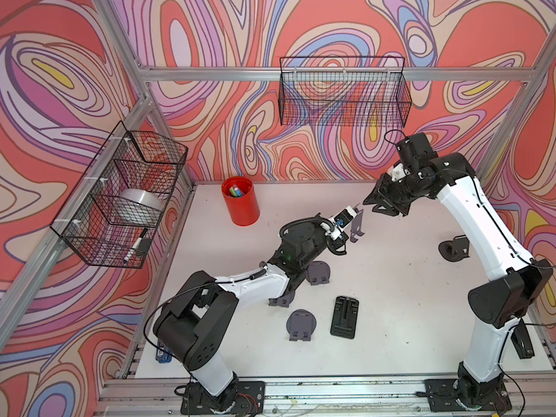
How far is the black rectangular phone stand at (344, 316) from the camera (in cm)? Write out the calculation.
Physical size ≈ 11.3 cm
Endpoints: (340, 337), (349, 296)
Size in pixels = √((349 - 340)² + (337 - 296)²) = 42 px
Focal length ≈ 300 px
Distance = focal length × physical size / size in pixels = 300 × 11.3 / 42 = 80.7 cm
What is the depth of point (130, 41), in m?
0.84
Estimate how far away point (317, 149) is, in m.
1.16
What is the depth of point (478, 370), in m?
0.63
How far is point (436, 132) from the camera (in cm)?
110.9
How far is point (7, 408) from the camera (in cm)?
53.3
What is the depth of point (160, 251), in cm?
105.7
